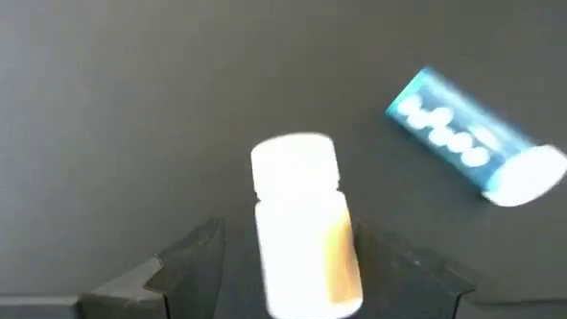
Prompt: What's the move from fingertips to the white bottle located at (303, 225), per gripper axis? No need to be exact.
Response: right 3 mm, up 5 mm, back 6 mm

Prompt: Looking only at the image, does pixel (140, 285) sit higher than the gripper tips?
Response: no

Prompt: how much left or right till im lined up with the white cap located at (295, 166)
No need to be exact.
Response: right 1 mm

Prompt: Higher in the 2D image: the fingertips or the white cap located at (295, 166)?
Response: the white cap located at (295, 166)

